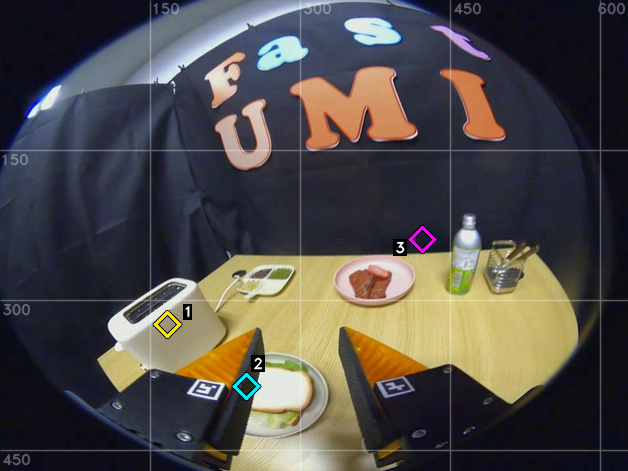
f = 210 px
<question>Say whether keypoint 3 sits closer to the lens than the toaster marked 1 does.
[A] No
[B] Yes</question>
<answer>A</answer>
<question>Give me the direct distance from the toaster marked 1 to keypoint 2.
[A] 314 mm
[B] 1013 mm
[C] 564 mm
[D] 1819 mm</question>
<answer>A</answer>
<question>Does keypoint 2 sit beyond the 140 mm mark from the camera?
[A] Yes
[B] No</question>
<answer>B</answer>
